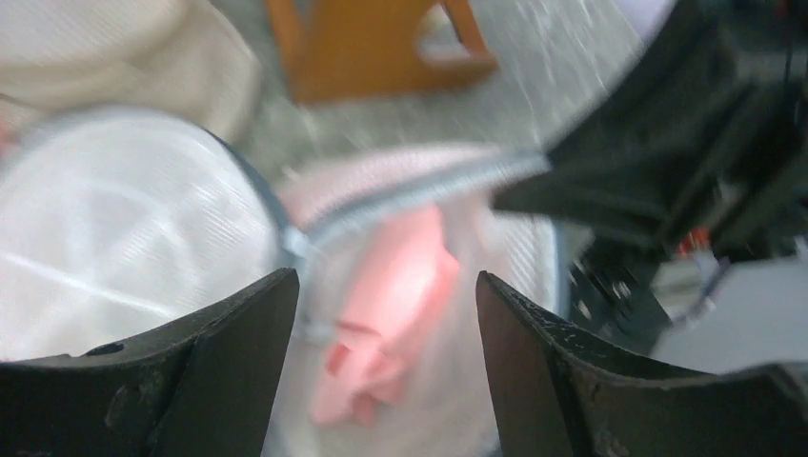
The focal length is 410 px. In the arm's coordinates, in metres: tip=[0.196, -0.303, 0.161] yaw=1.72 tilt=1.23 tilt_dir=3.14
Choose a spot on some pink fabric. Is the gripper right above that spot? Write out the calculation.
Pink fabric: pixel (402, 289)
Going straight down, the gripper lands at: (350, 297)
Gap right in the picture ~ 0.056 m
Gap up in the picture ~ 0.019 m
Picture right, in the arm's axes = (cos(yaw), sin(yaw)) = (cos(1.72), sin(1.72)) = (-0.149, 0.989)
Picture up, in the arm's axes = (-sin(yaw), cos(yaw)) = (-0.989, -0.149)
Move = gap right * picture right + gap up * picture up = 0.056 * (-0.149, 0.989) + 0.019 * (-0.989, -0.149) = (-0.027, 0.053) m
New position = tip + move = (0.196, -0.303) + (-0.027, 0.053) = (0.169, -0.250) m
Length of the move = sqrt((-0.027)**2 + 0.053**2) = 0.059 m
Lined up (within 0.02 m)? 0.059 >= 0.02, so no
